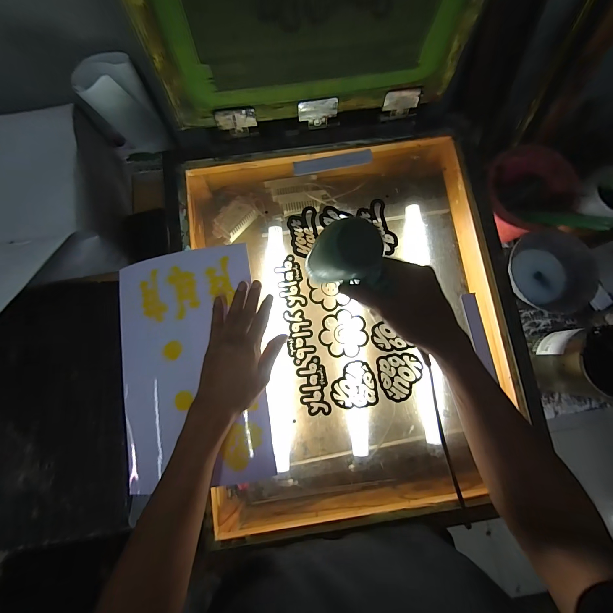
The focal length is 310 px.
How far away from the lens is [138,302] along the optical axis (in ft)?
1.555

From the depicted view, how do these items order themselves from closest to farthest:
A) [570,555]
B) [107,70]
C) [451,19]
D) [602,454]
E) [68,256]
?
1. [570,555]
2. [451,19]
3. [107,70]
4. [68,256]
5. [602,454]

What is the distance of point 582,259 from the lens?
1.871ft

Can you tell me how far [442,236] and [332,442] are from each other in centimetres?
44.5

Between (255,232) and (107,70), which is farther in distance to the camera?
(255,232)

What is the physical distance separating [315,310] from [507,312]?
0.282 m

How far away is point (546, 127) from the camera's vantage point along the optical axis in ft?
1.941

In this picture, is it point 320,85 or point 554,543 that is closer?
point 554,543

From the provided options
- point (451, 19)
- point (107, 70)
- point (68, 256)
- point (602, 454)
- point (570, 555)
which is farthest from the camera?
point (602, 454)

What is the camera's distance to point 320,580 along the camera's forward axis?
0.260 m

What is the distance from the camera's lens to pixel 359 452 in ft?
1.648

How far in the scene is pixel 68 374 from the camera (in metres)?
0.585

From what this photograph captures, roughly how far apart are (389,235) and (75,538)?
2.379ft

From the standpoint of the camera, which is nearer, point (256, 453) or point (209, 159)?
point (256, 453)

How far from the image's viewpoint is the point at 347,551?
12.08 inches

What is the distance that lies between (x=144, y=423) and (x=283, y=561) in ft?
1.189

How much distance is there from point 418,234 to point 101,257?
22.42 inches

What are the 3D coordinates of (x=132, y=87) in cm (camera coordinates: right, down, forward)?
(-26.2, -32.8, 45.9)

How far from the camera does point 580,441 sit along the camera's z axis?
136.6cm

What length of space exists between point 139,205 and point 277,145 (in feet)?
1.129

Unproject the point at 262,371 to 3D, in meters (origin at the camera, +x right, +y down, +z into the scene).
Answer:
(-0.056, 0.083, 0.393)

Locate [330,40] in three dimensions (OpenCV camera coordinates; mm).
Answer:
(29, -325, 373)

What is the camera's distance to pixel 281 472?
0.489m
